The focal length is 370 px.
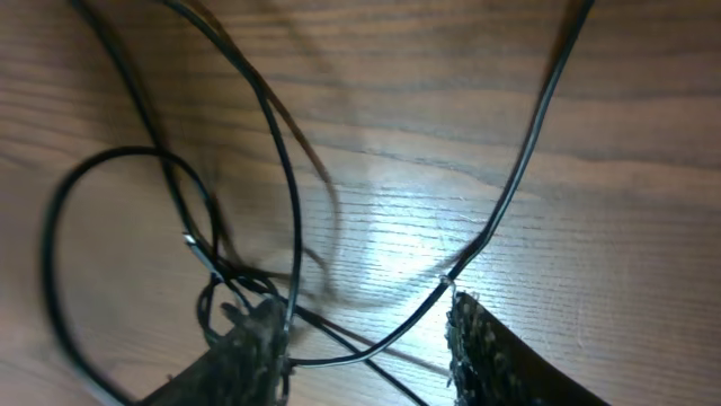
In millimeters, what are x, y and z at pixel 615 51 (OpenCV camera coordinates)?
(104, -60, 145)

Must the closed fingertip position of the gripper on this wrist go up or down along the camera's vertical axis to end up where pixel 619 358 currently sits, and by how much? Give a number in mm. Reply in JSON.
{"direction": "down", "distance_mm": 48}

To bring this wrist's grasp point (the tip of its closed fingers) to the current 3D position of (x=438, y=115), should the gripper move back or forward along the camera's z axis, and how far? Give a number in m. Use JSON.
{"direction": "forward", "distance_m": 0.080}

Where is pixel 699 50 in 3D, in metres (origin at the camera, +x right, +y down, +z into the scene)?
(0.129, -0.057, 0.137)

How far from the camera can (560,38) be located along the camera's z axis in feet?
0.489

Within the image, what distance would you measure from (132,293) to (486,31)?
1.055 feet

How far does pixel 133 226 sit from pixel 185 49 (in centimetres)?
14.3

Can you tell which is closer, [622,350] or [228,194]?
[622,350]

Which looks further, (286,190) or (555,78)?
(286,190)

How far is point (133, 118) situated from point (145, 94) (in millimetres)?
22

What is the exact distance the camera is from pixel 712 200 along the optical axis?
153mm

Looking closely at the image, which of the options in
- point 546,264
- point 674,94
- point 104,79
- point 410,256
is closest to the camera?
point 674,94

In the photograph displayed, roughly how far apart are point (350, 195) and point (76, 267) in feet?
0.893

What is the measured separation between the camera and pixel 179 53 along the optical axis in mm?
207

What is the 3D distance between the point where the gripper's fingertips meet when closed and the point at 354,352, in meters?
0.168

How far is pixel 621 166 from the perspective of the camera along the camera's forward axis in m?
0.159

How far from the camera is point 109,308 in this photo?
0.321 metres

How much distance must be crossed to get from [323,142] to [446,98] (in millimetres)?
68

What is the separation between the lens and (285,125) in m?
0.203

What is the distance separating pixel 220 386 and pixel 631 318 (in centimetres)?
20.1

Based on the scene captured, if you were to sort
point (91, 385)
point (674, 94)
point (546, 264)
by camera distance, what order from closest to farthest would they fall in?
point (674, 94), point (546, 264), point (91, 385)

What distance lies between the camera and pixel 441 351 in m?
0.225

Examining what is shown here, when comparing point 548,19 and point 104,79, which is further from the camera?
point 104,79

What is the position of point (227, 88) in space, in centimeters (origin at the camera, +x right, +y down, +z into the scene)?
(-7.3, -6.4, 20.6)

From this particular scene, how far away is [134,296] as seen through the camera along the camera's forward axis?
0.993ft

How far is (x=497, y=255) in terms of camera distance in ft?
0.627

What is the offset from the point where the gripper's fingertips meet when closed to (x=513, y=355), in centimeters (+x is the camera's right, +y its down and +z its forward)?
(2.8, -0.7, -2.9)
